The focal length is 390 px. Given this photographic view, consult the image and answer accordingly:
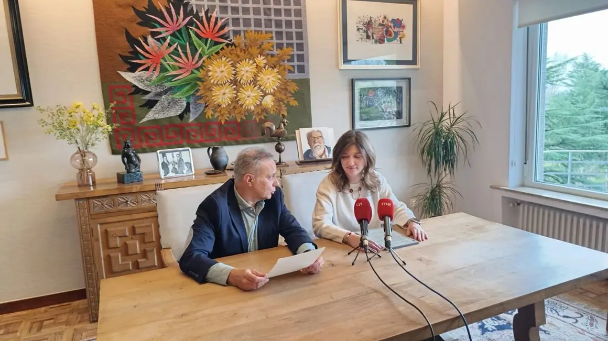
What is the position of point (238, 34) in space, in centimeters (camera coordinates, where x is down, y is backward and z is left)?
(-104, -301, 50)

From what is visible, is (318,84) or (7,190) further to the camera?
(318,84)

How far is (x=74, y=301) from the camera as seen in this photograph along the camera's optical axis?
2.86m

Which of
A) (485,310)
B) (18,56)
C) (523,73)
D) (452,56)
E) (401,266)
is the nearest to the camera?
(485,310)

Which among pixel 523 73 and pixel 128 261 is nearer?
pixel 128 261

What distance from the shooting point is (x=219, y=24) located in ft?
9.68

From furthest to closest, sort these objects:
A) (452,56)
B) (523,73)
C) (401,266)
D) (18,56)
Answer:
(452,56)
(523,73)
(18,56)
(401,266)

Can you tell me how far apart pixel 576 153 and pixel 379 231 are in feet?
6.37

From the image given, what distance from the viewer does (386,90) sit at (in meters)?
3.56

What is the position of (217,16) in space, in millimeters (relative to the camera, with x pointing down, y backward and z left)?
(-1149, -2941, 647)

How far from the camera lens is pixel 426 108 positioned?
3.77 m

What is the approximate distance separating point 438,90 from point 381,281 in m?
2.91

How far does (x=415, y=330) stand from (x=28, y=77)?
281 centimetres

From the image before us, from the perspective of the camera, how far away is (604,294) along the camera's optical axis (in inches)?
103

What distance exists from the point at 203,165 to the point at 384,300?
2149mm

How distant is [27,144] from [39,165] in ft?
0.51

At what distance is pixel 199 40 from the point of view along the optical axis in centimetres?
291

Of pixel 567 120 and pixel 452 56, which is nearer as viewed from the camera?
pixel 567 120

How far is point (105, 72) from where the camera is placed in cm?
273

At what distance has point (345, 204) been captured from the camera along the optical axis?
200 centimetres

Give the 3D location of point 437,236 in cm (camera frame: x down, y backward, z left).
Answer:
(30, -178, -60)

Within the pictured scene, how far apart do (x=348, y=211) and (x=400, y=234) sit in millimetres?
294

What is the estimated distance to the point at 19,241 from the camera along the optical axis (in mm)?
2719
